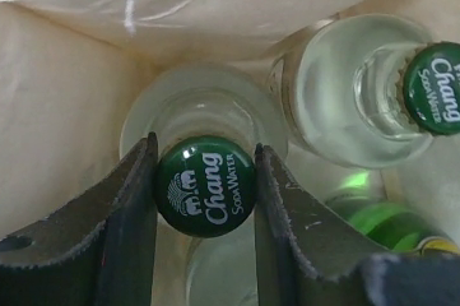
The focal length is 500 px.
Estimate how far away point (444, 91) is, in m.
0.141
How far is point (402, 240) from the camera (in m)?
0.216
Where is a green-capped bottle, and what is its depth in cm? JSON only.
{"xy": [367, 91], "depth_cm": 16.4}
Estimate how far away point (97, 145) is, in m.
0.162
